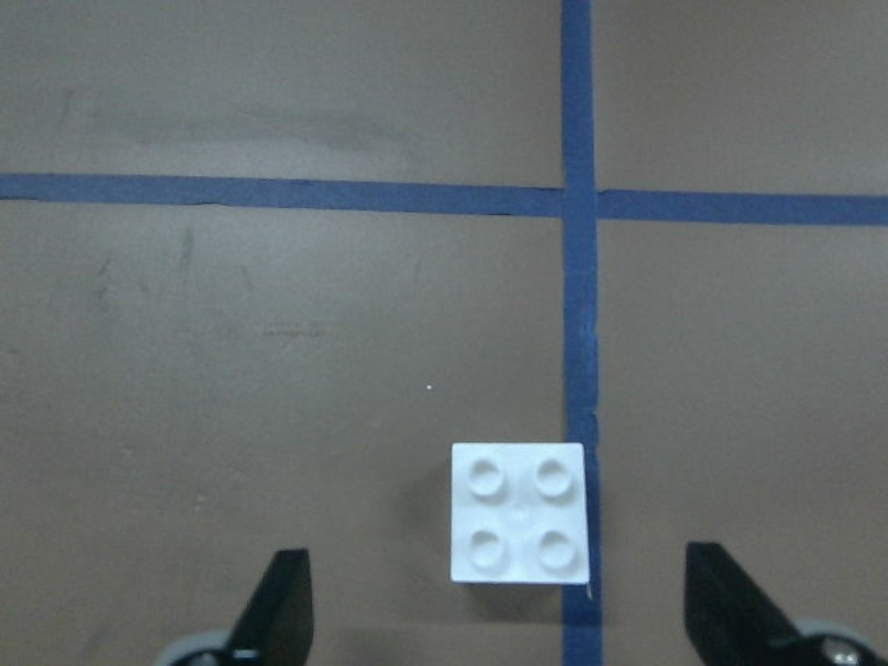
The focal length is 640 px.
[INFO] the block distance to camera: 152 mm
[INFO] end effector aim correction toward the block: right 5 mm; up 15 mm
